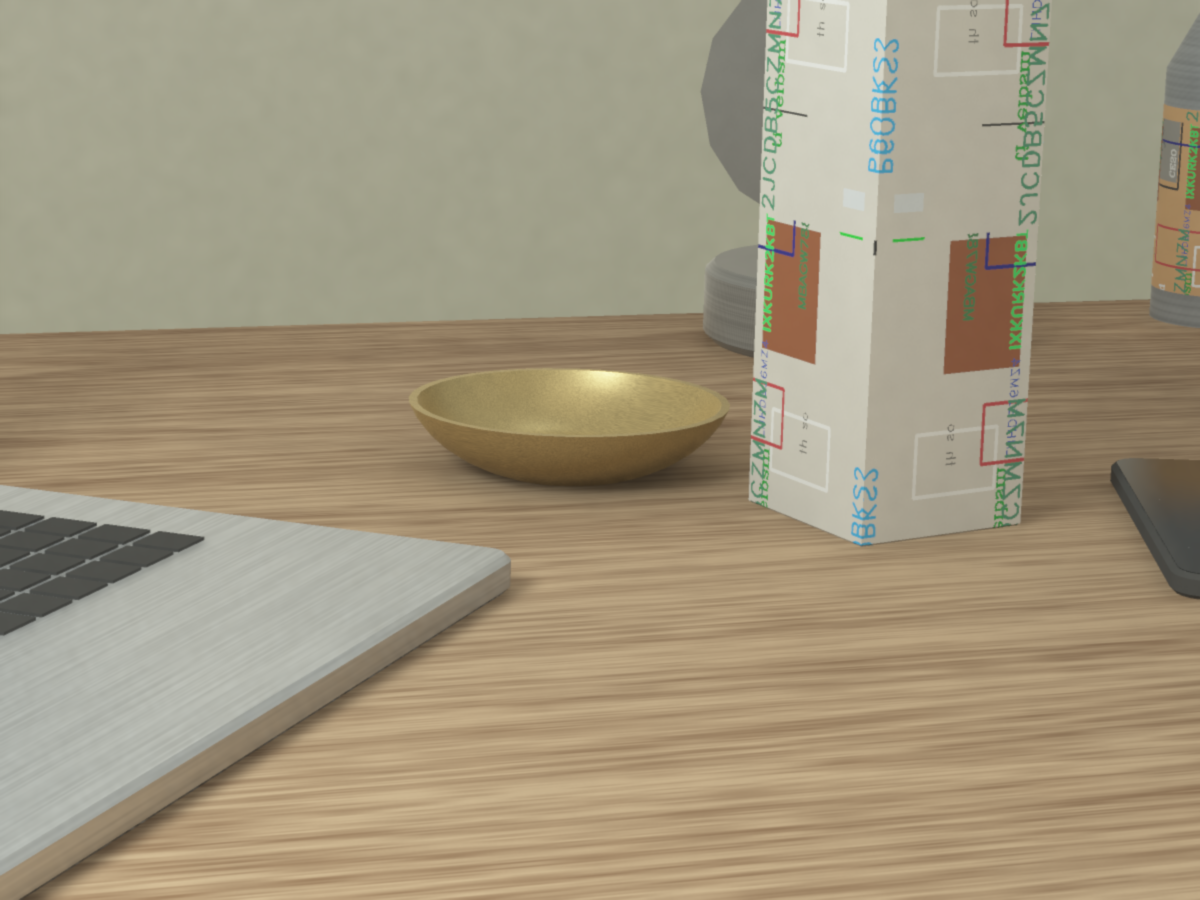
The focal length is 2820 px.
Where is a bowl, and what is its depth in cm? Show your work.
Location: (568, 414)
Edge pixels: (424, 427), (718, 427)
Apparent size = 718 − 424 = 294 px
Real size ≈ 10.3 cm
Depth = focal length × real size / apparent size = 2820 × 10.3 / 294 = 98.8 cm
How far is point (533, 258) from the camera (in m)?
3.90
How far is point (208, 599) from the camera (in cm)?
80.4
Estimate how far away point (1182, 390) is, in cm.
118.0
